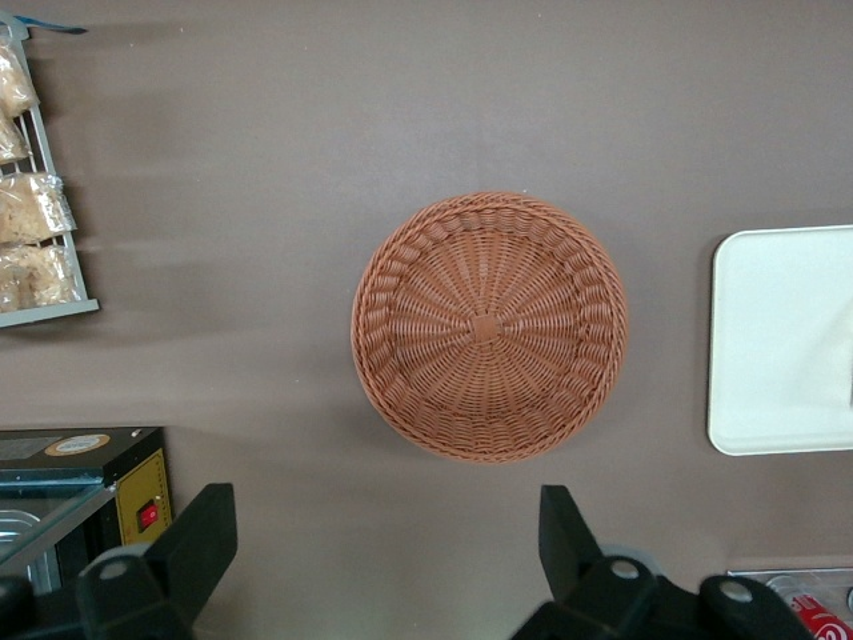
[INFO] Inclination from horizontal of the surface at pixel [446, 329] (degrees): 0
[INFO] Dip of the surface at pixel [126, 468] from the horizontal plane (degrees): 89
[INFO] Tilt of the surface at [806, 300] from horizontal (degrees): 0
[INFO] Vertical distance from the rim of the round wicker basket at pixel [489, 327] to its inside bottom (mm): 47
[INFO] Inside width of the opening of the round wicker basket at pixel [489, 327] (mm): 276
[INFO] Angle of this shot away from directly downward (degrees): 9
